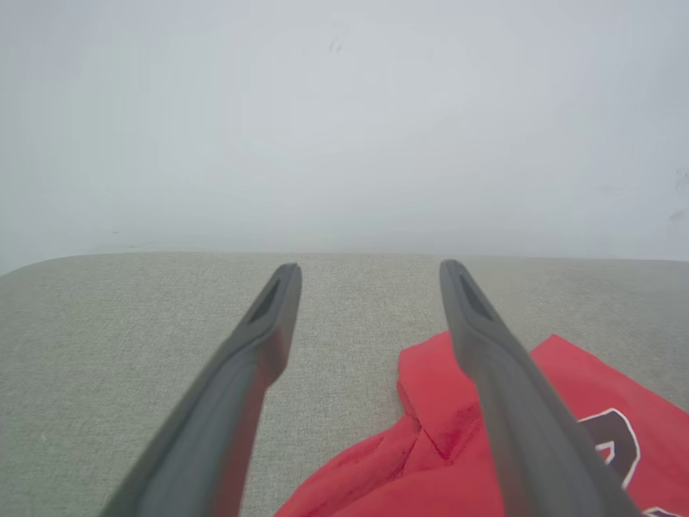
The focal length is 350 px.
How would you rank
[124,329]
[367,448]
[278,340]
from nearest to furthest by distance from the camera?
[278,340] < [367,448] < [124,329]

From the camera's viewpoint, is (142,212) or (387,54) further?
(142,212)

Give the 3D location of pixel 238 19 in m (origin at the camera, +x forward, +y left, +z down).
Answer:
(0.494, 0.149, -0.336)

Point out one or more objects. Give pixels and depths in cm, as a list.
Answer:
- white wall [389, 107]: 55.5 cm

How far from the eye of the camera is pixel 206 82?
535 mm

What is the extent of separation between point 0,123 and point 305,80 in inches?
18.52

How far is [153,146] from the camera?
0.582 meters

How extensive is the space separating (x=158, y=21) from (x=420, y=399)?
586 mm

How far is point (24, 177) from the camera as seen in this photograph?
605 millimetres

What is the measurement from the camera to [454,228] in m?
0.668

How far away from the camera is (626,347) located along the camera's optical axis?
0.325 metres

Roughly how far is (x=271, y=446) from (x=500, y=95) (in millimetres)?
587

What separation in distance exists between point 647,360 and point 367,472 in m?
0.300

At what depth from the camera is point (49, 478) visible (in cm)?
23.0

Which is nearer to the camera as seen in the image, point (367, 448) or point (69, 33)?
point (367, 448)

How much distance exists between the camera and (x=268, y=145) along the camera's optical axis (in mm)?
583

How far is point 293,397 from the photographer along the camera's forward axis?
278 millimetres

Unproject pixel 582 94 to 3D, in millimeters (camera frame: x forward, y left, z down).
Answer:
(547, -410, -285)
